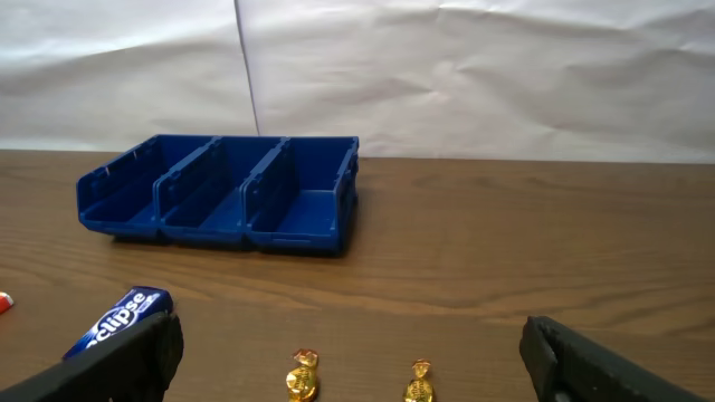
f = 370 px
How far to the left or right of where the gripper is pointing is the blue packet at (148, 300) in inches? Round it. Answer in a sentence.

I need to move sideways to line up with the blue packet at (148, 300), and the move is 7 inches left.

remaining end effector advance to the blue packet at (148, 300) in inches? Round it. Answer in a sentence.

The remaining forward travel before the fingers are even with the blue packet at (148, 300) is 6 inches.

